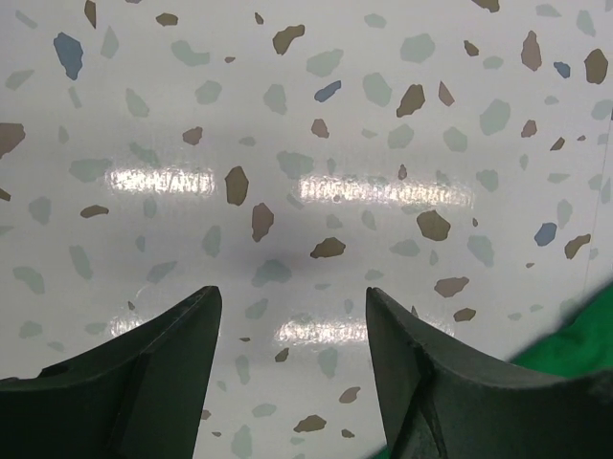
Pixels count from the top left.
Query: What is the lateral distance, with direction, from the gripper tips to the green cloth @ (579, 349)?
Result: 171 millimeters right
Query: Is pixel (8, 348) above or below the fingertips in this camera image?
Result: below
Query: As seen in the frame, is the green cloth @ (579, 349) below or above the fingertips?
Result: below
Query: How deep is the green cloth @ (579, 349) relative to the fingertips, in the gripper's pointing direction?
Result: 15 millimeters
